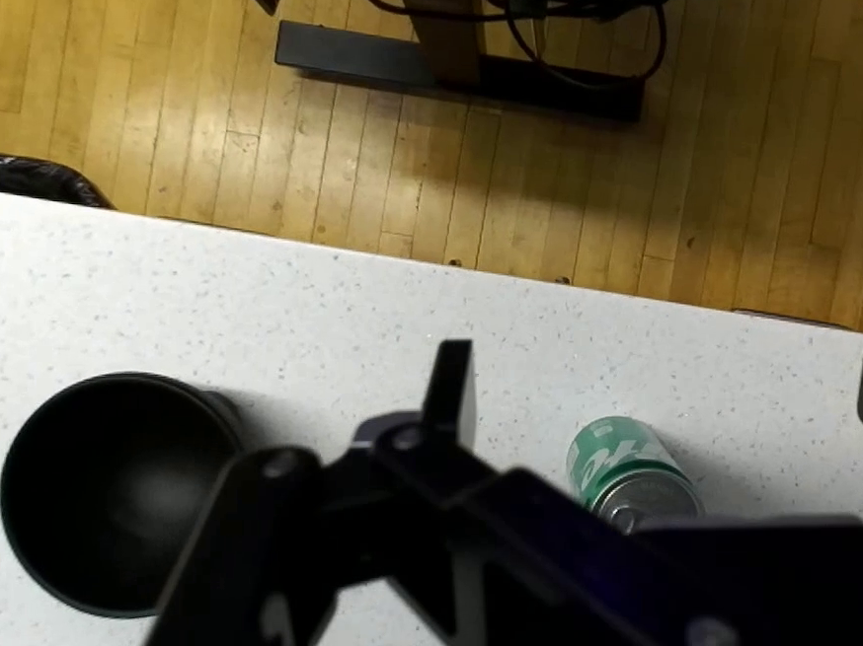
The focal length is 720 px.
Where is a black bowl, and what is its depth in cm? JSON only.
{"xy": [107, 493], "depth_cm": 39.7}
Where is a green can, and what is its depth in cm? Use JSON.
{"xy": [622, 454], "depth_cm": 35.3}
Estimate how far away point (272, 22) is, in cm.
125.4
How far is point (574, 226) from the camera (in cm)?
127.4
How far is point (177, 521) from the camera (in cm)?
40.4
